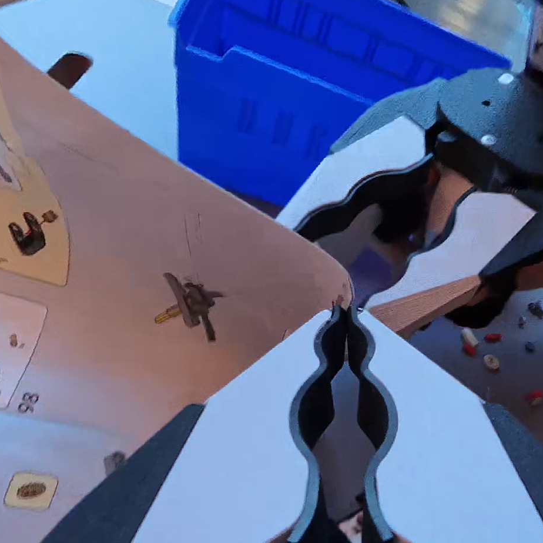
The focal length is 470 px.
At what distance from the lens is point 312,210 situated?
0.189 meters

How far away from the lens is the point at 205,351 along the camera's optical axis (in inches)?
10.29

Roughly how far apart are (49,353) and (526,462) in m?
0.233

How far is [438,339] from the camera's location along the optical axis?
13.00 inches

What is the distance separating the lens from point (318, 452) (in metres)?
0.246

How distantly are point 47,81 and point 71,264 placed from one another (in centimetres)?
9.9

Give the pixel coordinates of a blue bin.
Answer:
(305, 63)

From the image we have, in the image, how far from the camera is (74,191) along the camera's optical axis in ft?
0.677

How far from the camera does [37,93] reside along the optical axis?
176 millimetres

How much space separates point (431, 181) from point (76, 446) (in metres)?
0.194

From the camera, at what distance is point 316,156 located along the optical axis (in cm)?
35.2

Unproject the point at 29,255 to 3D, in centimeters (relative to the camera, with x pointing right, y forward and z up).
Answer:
(-11.4, 26.1, 0.3)

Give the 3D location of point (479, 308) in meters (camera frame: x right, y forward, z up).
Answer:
(0.110, 0.234, -0.020)

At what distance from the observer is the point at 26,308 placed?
26.5 cm
